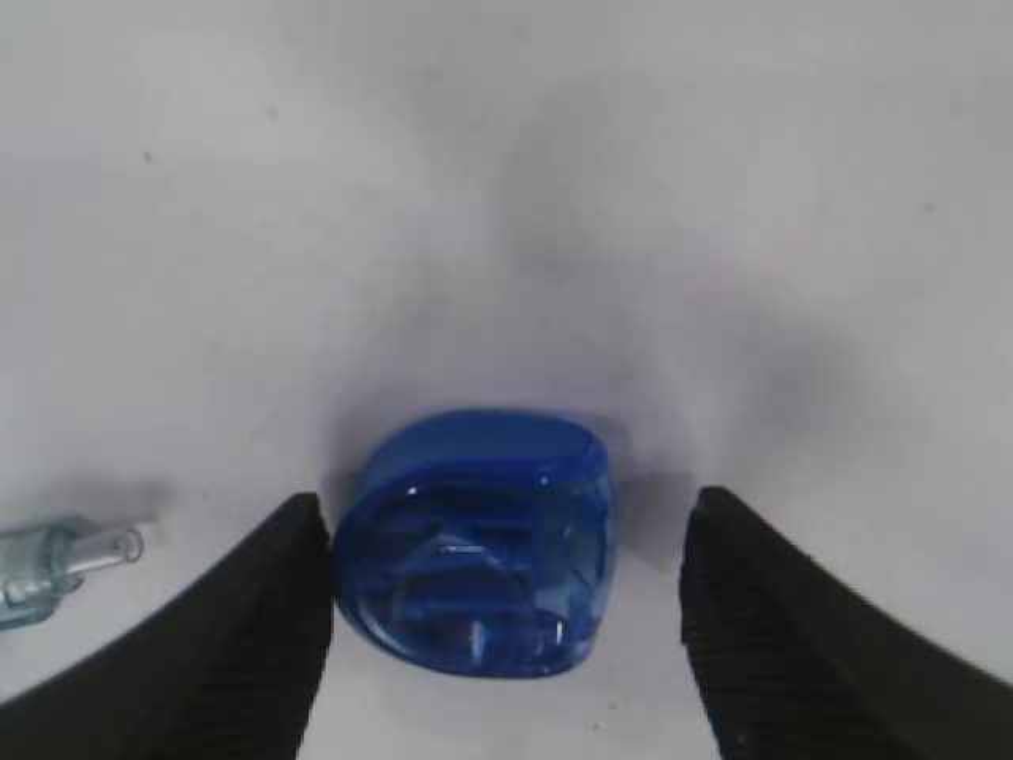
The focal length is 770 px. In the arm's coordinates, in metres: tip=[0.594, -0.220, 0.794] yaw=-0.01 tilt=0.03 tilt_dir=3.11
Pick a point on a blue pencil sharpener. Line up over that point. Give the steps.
Blue pencil sharpener: pixel (477, 543)
Going straight down, the gripper lands at: (502, 512)
Error right in the picture ≈ -0.003 m
Error up in the picture ≈ 0.004 m
Picture right, in the arm's axes = (cos(yaw), sin(yaw)) = (cos(-0.01), sin(-0.01)) = (1.000, -0.010)
Picture up, in the arm's axes = (-sin(yaw), cos(yaw)) = (0.010, 1.000)
Move = error right × picture right + error up × picture up = -0.003 × (1.000, -0.010) + 0.004 × (0.010, 1.000) = (-0.003, 0.004) m
Goal = tip + move = (0.594, -0.220) + (-0.003, 0.004) = (0.591, -0.216) m
Distance to move = √((-0.003)² + 0.004²) = 0.005 m
Lined up before the move (within 0.02 m)? 0.005 < 0.02, so yes
